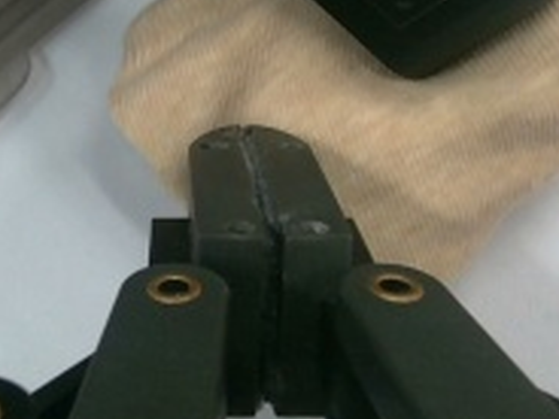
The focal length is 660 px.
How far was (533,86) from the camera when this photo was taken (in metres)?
0.098

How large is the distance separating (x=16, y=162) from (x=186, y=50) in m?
0.060

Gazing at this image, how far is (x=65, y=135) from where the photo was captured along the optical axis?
0.433 ft

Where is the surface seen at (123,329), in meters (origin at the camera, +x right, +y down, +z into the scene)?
(-0.014, 0.011, 0.060)

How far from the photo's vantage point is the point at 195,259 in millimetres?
71

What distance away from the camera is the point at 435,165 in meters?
0.094

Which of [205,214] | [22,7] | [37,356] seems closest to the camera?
[205,214]

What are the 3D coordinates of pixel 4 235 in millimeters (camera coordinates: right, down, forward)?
(-55, 5, 126)

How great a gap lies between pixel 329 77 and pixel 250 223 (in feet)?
0.100

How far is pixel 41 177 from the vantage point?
0.425 feet

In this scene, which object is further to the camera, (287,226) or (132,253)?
(132,253)

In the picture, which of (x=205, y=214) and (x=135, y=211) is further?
(x=135, y=211)

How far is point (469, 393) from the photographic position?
5.6 cm

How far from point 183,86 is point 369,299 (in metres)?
0.040

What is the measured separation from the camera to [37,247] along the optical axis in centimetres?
12.5

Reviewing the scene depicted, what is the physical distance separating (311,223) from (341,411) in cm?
2.0

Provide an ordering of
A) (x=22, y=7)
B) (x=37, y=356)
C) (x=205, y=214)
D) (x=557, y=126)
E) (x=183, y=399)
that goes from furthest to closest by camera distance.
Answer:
(x=22, y=7)
(x=37, y=356)
(x=557, y=126)
(x=205, y=214)
(x=183, y=399)

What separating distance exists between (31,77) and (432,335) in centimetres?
10.8

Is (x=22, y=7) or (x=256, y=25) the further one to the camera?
(x=22, y=7)

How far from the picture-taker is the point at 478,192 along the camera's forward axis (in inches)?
3.77

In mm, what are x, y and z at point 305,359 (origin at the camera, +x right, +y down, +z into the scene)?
(2, 16, 75)

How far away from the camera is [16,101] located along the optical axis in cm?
13.5
